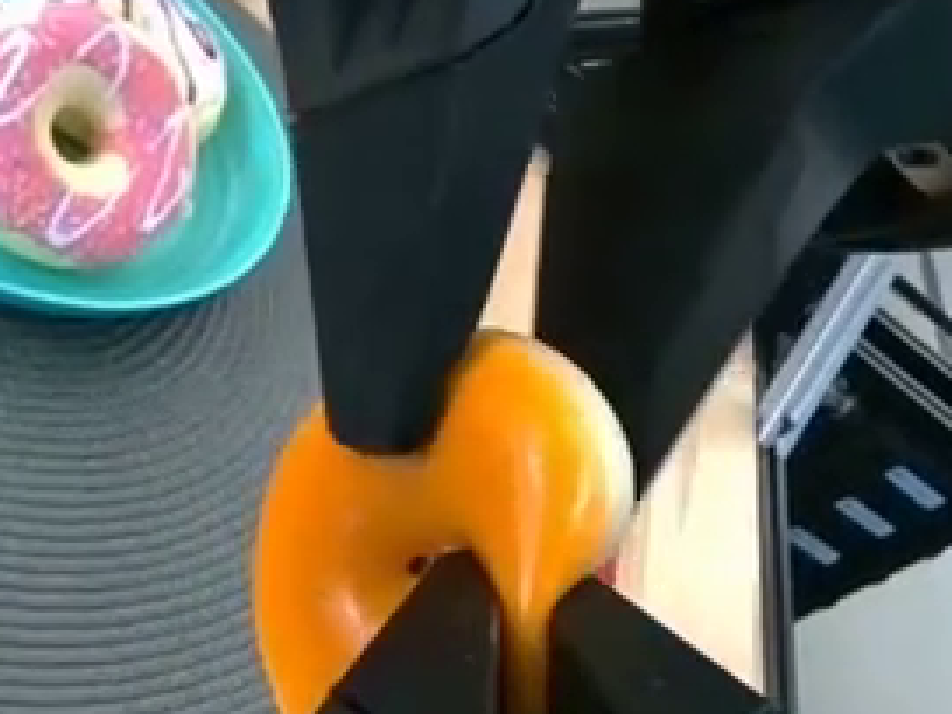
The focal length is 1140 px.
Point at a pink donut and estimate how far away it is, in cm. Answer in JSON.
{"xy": [61, 117], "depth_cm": 36.6}
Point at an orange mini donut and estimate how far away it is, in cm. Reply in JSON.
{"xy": [512, 495], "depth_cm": 11.1}
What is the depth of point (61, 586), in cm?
33.0
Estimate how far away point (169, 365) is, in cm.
40.1
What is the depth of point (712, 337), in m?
0.14
